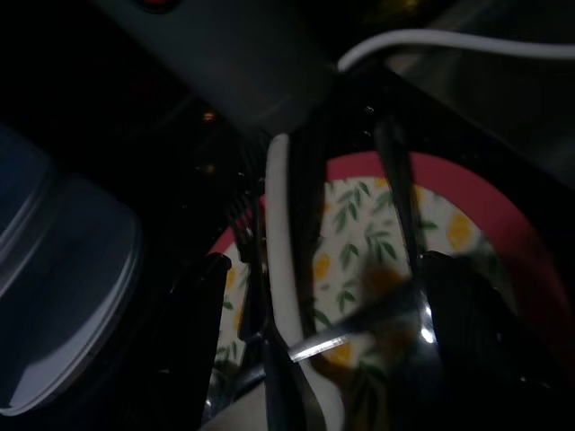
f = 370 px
Along the viewing direction, how far away is the spot at pixel (39, 369)? [inches]
Answer:
The depth is 12.2 inches.
Which one is more in the foreground, the fork near (247, 233) or the white handle near (279, 233)?
Answer:
That would be the white handle.
Which is at a greater distance from the camera, the spot at pixel (231, 228) or the spot at pixel (401, 340)?
Answer:
The spot at pixel (231, 228).
